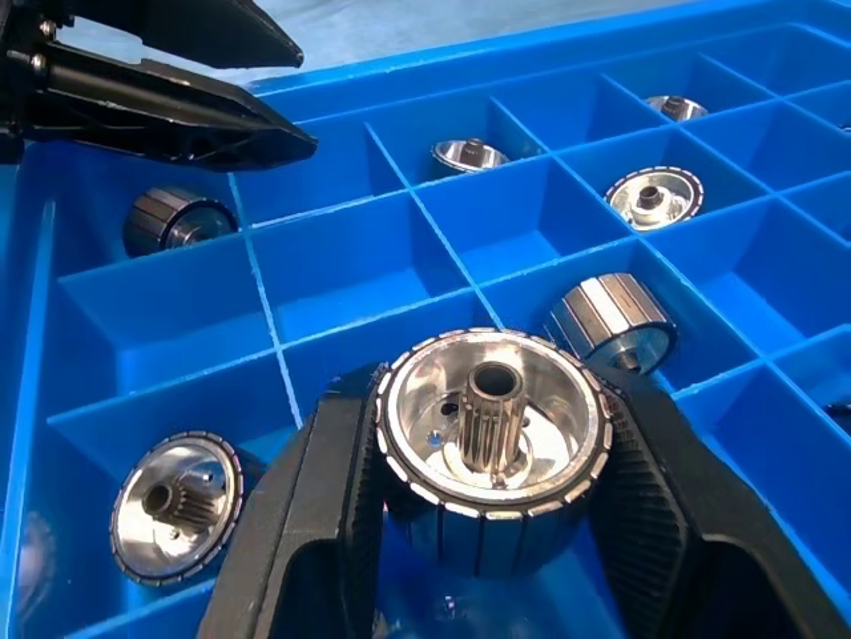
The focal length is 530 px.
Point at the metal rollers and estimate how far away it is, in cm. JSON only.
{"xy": [493, 446], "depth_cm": 7.8}
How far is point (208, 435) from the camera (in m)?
0.123
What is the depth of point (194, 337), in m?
0.171
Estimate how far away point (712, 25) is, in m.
0.214
